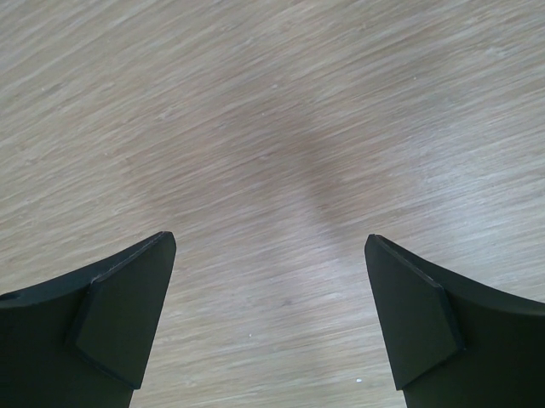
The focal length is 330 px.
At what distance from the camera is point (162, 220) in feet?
1.010

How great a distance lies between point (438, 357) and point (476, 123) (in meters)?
0.206

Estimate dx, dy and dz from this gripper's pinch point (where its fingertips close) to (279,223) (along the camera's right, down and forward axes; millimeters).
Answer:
(8, -2, 132)

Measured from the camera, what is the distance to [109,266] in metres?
0.101

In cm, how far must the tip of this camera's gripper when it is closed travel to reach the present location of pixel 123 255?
6.1

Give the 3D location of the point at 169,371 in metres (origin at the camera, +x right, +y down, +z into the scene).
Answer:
(-0.105, 0.169, 0.333)

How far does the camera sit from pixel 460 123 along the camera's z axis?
238 mm

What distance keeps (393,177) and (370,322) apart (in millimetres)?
122

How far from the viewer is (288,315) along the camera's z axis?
0.962 ft

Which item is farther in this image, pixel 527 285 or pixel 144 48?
pixel 144 48

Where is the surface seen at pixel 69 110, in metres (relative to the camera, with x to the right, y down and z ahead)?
(-0.194, -0.089, 0.313)

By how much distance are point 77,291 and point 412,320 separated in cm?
9.3

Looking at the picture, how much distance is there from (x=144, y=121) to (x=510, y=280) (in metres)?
0.324

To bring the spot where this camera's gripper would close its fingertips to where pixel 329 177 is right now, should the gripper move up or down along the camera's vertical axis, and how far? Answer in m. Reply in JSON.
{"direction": "up", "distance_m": 0.039}

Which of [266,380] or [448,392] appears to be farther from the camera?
[266,380]

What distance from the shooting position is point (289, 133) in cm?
26.8

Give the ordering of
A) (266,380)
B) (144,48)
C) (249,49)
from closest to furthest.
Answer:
(249,49) < (144,48) < (266,380)

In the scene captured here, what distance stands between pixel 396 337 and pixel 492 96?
202 mm

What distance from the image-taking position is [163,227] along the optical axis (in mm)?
309

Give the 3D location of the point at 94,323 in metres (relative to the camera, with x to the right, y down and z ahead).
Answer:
(-0.046, 0.031, 0.086)

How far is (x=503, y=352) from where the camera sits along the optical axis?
61 mm

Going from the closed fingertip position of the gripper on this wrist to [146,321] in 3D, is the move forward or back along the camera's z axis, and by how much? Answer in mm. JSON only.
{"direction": "back", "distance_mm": 31}

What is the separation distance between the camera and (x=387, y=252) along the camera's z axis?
122mm

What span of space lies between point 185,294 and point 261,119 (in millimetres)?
177

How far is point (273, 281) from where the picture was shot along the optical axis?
29.1cm

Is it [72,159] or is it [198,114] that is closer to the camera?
[198,114]

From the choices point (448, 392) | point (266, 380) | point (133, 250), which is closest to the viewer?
point (448, 392)
